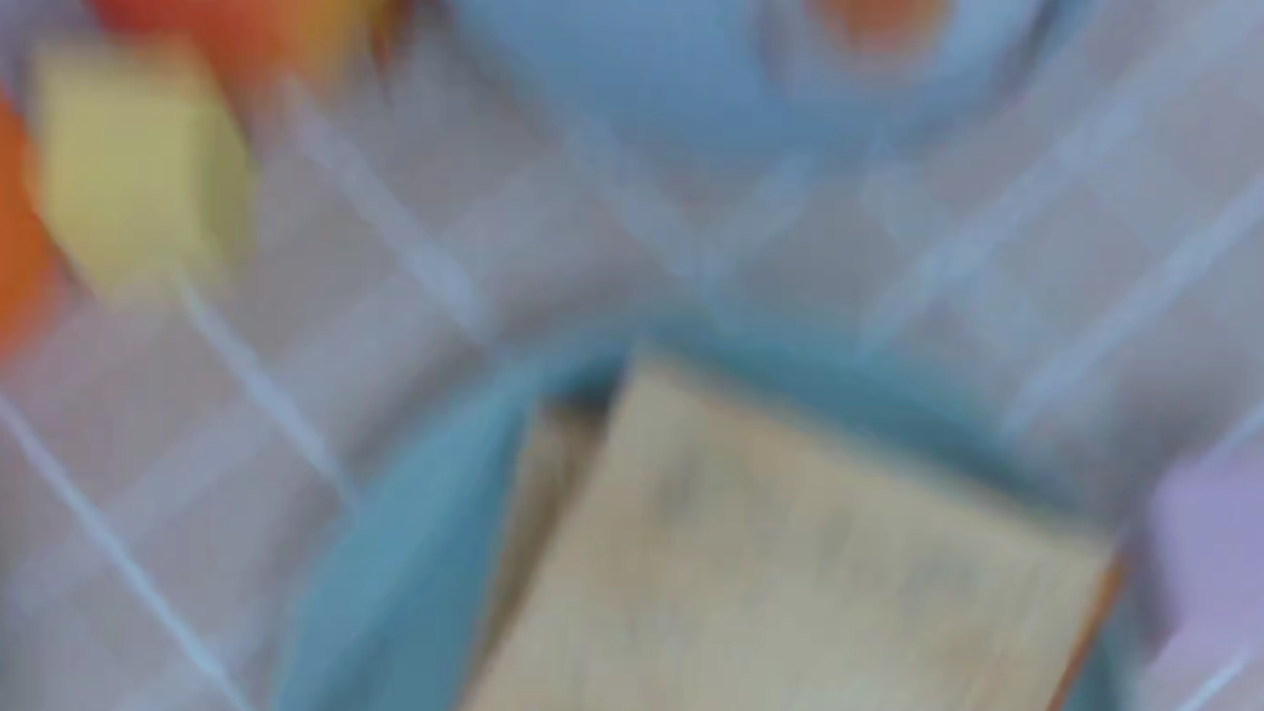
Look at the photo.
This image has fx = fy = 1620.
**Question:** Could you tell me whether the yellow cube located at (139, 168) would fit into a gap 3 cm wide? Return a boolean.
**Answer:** False

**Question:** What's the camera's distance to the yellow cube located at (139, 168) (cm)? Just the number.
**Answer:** 35.1

